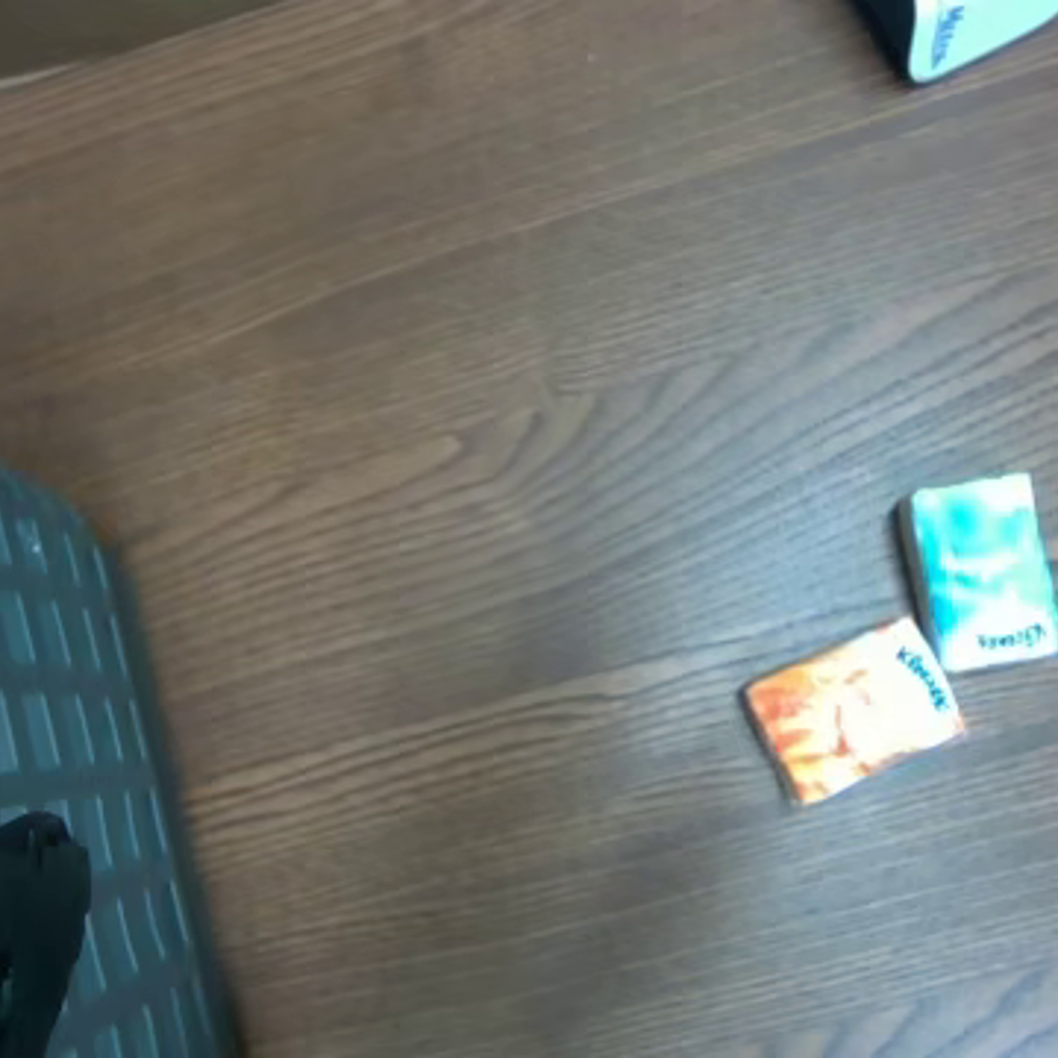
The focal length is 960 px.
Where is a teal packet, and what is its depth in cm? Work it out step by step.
Position in the image: (994, 621)
Endpoints: (965, 484), (1003, 662)
Size in the image = √((1003 - 965)² + (662 - 484)²) = 182 px
Physical size ≈ 7.2 cm
Depth = focal length × physical size / size in the image = 960 × 7.2 / 182 = 38.0 cm
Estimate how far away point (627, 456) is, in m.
0.43
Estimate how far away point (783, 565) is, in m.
0.42
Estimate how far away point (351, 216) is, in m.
0.47
